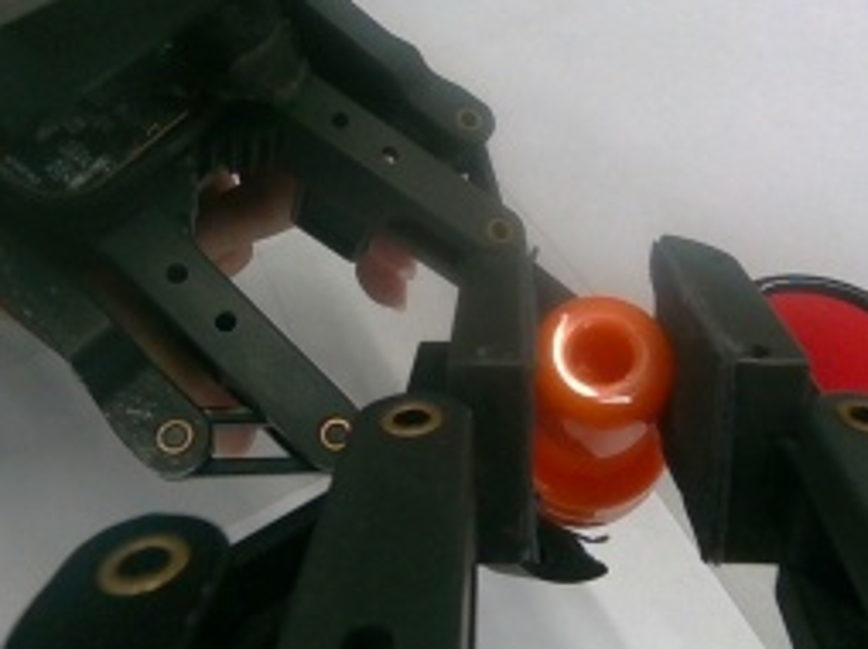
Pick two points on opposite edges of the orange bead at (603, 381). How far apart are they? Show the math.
Actual size ~ 3.1 cm
Edges: (600, 521), (606, 299)
Size in pixels = sqrt((606 - 600)**2 + (521 - 299)**2) = 222 px
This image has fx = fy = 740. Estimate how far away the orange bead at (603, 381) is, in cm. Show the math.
Depth = focal length * actual size / size in pixels = 740 * 3.1 / 222 = 10.3 cm
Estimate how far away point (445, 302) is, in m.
0.249
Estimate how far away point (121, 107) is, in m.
0.126
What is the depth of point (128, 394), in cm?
12.0
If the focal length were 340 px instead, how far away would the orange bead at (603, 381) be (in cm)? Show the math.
Depth = focal length * actual size / size in pixels = 340 * 3.1 / 222 = 4.7 cm
